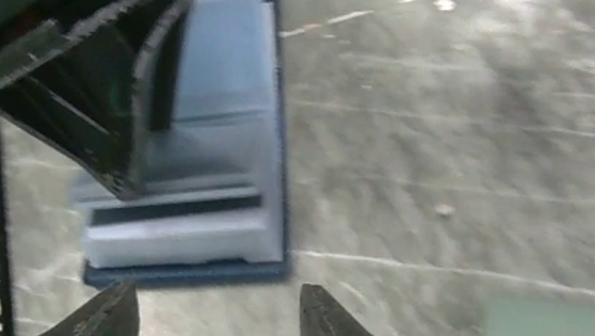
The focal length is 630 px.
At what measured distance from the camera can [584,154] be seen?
0.31m

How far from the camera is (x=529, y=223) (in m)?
0.30

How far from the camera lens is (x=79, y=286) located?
313 mm

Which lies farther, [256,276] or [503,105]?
[503,105]

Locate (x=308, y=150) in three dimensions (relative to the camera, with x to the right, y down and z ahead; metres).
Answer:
(0.004, -0.008, 0.325)

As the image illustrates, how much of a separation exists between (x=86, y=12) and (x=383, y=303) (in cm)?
17.9

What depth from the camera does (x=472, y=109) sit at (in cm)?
32.1

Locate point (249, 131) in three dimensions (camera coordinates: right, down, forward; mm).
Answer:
(-24, -17, 309)

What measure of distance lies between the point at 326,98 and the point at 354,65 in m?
0.02

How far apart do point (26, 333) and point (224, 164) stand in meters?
0.14

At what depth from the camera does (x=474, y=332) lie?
28.4cm

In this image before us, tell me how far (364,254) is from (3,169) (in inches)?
8.10

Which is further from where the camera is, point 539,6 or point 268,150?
point 539,6

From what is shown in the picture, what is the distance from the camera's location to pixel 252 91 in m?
0.32

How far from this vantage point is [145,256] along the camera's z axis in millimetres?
293

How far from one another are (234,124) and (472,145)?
0.12m

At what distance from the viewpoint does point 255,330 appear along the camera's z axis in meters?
0.29

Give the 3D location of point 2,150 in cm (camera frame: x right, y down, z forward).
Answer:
(-16.9, -1.0, 34.8)

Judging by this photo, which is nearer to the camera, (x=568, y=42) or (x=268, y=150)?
(x=268, y=150)

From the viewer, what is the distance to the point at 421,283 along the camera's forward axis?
0.966 ft

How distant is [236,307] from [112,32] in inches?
5.69
